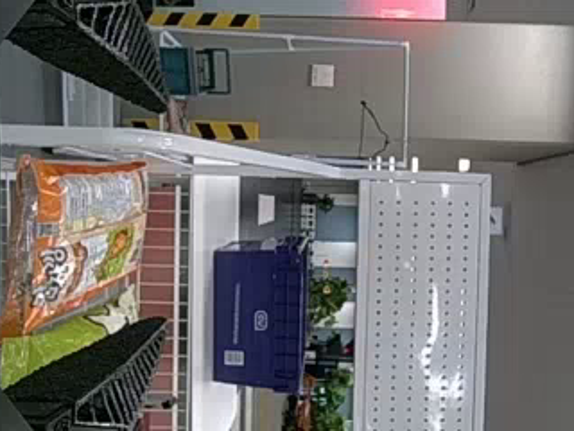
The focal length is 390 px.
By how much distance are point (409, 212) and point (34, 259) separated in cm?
43.8

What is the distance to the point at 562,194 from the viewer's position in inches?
89.96

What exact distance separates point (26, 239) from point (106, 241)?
0.316 ft

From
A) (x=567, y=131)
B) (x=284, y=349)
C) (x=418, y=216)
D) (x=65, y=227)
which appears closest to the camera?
(x=65, y=227)

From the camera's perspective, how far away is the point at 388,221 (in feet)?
1.795

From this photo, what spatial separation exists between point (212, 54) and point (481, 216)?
1.721m

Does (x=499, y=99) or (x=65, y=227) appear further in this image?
(x=499, y=99)

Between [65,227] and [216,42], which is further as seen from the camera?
[216,42]

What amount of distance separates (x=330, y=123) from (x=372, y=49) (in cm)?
47.4

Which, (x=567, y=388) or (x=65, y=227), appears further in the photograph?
(x=567, y=388)

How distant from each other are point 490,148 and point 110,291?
7.708 feet

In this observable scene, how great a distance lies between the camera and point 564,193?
2258 millimetres

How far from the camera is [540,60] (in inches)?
80.53

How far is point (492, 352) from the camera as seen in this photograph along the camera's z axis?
3.227m

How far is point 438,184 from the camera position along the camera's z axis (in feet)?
1.778

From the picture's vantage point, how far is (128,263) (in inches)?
19.96

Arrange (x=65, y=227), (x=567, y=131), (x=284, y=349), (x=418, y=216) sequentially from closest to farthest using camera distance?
(x=65, y=227) < (x=418, y=216) < (x=284, y=349) < (x=567, y=131)

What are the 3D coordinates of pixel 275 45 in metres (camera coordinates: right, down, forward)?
(-0.063, -0.980, 2.250)

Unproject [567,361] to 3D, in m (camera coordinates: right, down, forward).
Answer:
(1.691, 0.885, 2.171)

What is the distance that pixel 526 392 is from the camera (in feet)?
8.695

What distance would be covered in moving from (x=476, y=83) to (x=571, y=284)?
4.363 feet

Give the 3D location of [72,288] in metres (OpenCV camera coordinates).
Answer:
(-0.214, 0.073, 0.411)

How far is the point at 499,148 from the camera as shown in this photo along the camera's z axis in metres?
2.252
